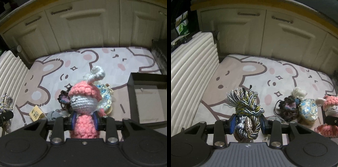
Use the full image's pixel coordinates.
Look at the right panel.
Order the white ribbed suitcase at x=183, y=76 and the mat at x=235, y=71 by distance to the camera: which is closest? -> The white ribbed suitcase, it seems.
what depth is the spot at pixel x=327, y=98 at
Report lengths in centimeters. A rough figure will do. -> It's roughly 19 cm from the lens.
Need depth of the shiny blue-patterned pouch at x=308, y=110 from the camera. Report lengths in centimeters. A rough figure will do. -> Roughly 29 cm from the viewpoint.
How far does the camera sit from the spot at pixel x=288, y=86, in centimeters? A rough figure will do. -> 43 cm from the camera.
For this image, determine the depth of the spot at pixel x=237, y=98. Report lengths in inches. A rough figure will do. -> Roughly 5 in.
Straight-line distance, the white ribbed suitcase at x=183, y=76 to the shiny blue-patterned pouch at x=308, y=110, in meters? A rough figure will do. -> Just about 0.44 m.
